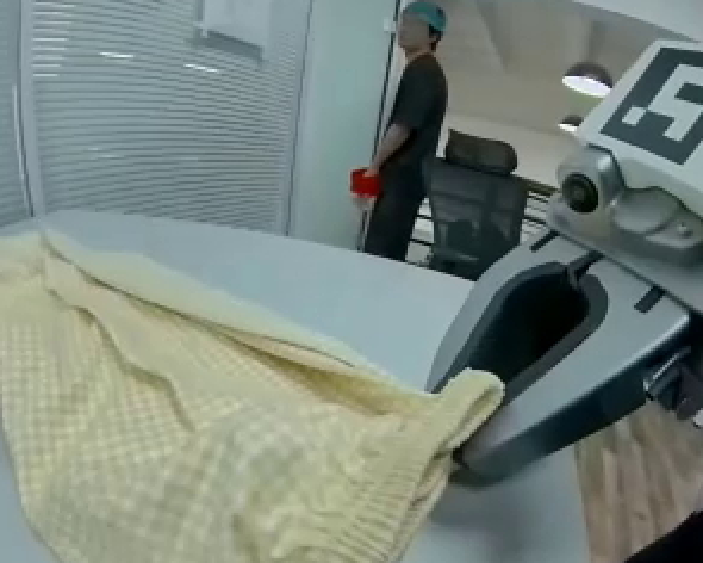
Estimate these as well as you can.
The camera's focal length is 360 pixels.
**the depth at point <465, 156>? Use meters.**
Looks like 1.57 m.

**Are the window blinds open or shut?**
Mostly shut.

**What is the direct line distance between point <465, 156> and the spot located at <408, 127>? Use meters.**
Straight line: 0.33 m.

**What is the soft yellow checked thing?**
It is a knitted piece of fabric that looks like a garment.

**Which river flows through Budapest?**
The Danube flows through Budapest.

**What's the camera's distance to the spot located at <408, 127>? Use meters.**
It's roughly 1.75 m from the lens.

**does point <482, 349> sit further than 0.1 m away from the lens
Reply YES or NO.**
YES

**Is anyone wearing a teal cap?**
Yes, someone in the background.

